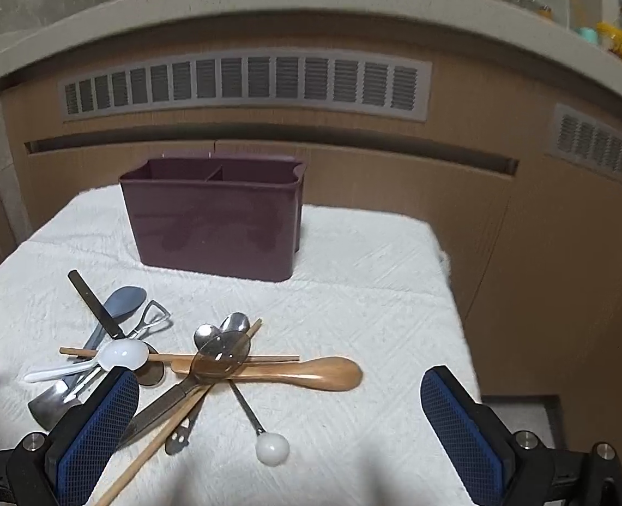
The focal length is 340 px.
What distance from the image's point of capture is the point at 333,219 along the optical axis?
453mm

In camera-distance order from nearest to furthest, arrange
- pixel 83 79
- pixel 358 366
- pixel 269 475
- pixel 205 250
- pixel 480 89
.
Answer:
pixel 269 475
pixel 358 366
pixel 205 250
pixel 480 89
pixel 83 79

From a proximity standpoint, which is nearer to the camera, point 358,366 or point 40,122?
point 358,366

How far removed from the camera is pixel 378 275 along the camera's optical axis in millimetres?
359

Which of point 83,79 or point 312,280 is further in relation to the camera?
point 83,79

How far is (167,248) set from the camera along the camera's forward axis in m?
0.331

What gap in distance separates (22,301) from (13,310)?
0.017m

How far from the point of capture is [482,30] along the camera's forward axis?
301mm

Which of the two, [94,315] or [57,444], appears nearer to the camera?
[57,444]

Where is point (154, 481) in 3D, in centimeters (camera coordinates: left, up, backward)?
(9.7, -14.5, -16.0)

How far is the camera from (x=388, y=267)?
370mm

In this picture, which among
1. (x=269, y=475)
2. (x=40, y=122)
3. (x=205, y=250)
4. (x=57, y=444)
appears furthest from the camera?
(x=40, y=122)

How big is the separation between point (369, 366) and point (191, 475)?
159 mm

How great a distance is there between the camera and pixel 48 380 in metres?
0.206

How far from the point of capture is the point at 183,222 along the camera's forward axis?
311 mm

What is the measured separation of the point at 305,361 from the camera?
24.9cm

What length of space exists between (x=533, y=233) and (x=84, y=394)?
0.607m

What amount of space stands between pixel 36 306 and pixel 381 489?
374 millimetres

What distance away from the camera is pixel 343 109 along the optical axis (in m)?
0.408

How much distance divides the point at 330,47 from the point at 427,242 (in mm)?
278

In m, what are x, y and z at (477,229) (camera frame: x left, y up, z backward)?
(-0.254, 0.038, -0.467)

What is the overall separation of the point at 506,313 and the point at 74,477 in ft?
2.123

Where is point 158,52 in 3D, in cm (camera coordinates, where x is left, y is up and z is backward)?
(20.8, 29.0, -38.1)
